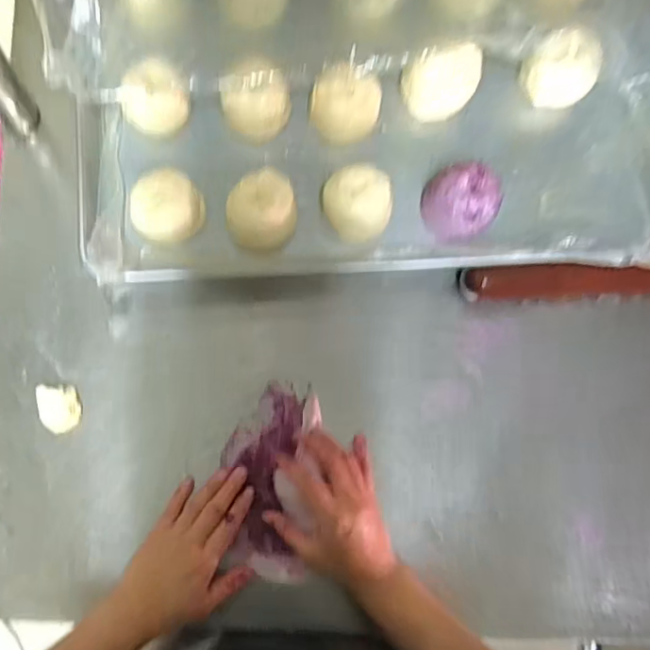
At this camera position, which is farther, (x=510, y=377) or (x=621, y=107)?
(x=621, y=107)

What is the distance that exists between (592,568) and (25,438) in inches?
22.68

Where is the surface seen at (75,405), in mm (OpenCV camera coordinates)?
(-249, 79, 481)

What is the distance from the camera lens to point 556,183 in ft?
2.09

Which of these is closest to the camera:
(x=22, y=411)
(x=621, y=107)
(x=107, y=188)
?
(x=22, y=411)

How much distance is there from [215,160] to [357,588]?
0.44 meters

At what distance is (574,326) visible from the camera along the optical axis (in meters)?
0.60

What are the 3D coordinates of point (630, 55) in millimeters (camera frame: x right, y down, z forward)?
(306, -272, 666)

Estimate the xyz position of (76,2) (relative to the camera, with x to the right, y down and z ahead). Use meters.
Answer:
(-0.249, -0.312, 0.532)

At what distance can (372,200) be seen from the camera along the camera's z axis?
0.55 meters

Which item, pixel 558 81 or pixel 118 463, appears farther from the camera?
pixel 558 81

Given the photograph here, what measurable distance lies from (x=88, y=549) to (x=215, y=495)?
139 mm

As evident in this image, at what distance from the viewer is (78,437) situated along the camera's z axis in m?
0.48

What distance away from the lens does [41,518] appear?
0.46 metres

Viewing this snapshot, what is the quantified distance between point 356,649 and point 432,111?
53.9cm

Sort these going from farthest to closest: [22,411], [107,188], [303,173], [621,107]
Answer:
[621,107] → [303,173] → [107,188] → [22,411]

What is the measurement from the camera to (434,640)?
40.6cm

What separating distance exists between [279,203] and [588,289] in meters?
0.34

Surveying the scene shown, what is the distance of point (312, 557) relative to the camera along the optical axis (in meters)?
0.46

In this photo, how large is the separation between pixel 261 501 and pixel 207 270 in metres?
0.25

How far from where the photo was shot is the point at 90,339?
0.52 metres

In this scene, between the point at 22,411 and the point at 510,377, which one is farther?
the point at 510,377

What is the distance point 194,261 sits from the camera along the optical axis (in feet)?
1.84
